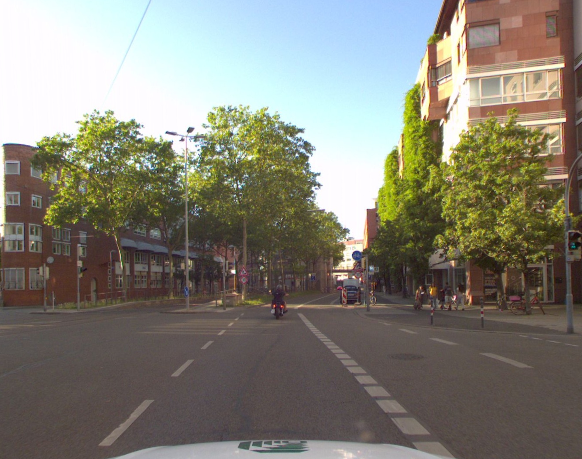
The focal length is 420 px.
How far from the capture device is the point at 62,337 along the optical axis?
12.0m

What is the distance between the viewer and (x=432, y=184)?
2675 cm

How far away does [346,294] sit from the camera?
31315mm

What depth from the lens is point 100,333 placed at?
12.9 m

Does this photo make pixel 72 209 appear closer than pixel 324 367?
No

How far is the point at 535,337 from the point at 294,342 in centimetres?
680

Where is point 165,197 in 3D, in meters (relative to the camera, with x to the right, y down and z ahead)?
(-11.38, -2.71, 37.69)

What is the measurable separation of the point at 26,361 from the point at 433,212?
2348 cm

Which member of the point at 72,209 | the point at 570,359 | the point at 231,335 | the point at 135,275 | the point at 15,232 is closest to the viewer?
the point at 570,359

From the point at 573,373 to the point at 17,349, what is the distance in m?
11.6

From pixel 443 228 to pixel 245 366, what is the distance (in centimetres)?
2073

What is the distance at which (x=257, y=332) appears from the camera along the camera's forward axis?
13.2 meters

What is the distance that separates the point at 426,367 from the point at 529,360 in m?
2.21

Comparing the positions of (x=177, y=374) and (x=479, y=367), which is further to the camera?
(x=479, y=367)

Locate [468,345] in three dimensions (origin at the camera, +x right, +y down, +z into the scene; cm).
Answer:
(414, 272, 994)

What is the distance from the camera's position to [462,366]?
7244mm

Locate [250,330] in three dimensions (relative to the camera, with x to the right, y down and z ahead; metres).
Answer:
(-1.45, 3.43, 14.14)

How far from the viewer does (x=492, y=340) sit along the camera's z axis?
11.0 metres

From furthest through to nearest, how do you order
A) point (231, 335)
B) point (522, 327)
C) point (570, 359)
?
point (522, 327), point (231, 335), point (570, 359)

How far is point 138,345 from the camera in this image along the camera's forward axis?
10.2m

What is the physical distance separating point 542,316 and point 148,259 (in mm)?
62916

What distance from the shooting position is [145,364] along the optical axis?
7.64m

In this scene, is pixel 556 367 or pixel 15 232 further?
pixel 15 232
